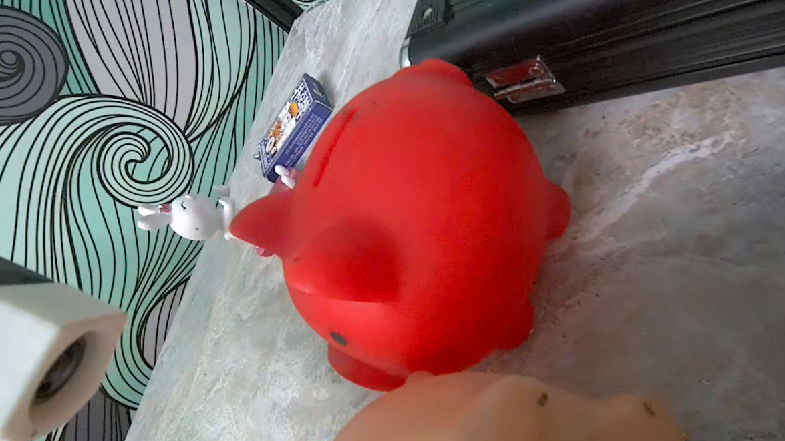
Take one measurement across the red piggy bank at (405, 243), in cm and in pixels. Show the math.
True size ≈ 10.3 cm
Opposite edges: (306, 319), (532, 149)
Size in pixels = sqrt((532 - 306)^2 + (319 - 149)^2) = 283 px
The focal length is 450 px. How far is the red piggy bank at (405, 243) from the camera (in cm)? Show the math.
Distance from the camera = focal length * true size / size in pixels = 450 * 10.3 / 283 = 16.4 cm
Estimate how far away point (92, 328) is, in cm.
11.3
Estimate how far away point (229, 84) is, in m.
0.63
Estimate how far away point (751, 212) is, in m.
0.16
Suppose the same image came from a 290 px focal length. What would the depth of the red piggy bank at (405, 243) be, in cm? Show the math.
Distance from the camera = focal length * true size / size in pixels = 290 * 10.3 / 283 = 10.6 cm
